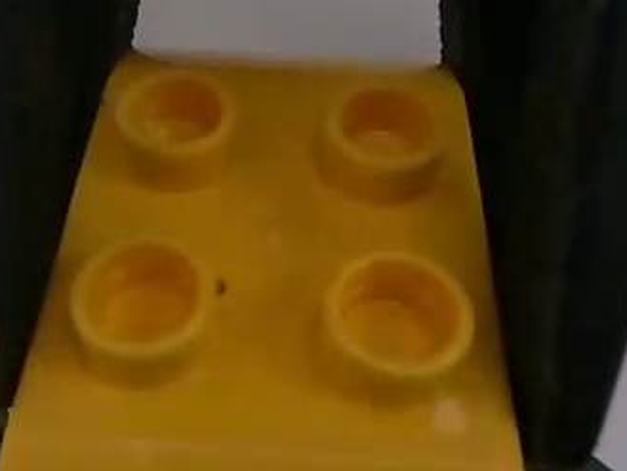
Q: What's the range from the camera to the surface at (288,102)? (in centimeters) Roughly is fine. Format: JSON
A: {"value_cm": 7}
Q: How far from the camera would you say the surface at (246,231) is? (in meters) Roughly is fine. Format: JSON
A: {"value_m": 0.06}
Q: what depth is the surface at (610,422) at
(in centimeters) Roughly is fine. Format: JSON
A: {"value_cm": 11}
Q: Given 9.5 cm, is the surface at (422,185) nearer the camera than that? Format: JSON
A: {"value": true}
